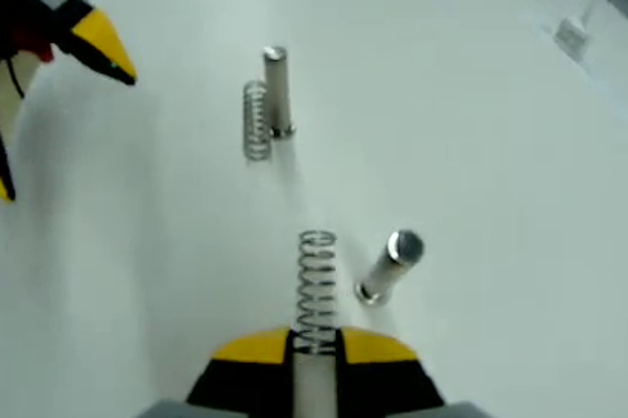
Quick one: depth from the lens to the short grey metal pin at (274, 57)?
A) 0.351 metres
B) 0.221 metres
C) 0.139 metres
C

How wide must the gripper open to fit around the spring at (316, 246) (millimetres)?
17 millimetres

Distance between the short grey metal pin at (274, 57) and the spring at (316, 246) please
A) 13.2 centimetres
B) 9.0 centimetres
B

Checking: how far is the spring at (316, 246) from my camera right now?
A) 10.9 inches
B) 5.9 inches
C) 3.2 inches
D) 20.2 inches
B

